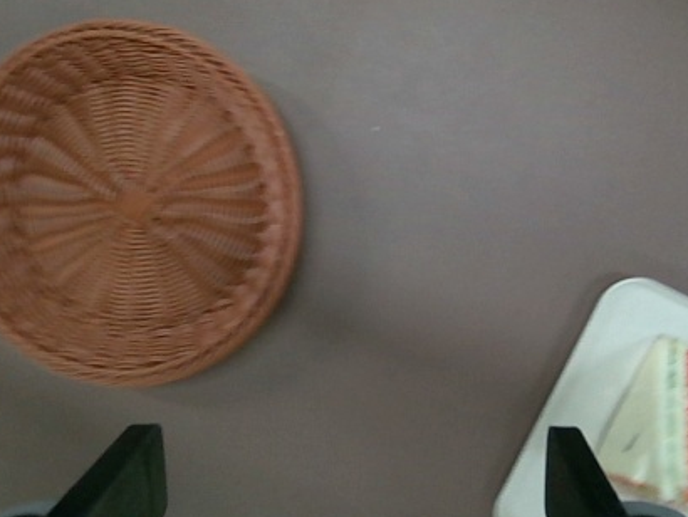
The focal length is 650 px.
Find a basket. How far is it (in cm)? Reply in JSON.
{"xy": [123, 197], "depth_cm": 55.8}
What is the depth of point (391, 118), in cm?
56.4
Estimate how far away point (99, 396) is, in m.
0.583
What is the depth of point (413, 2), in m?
0.557
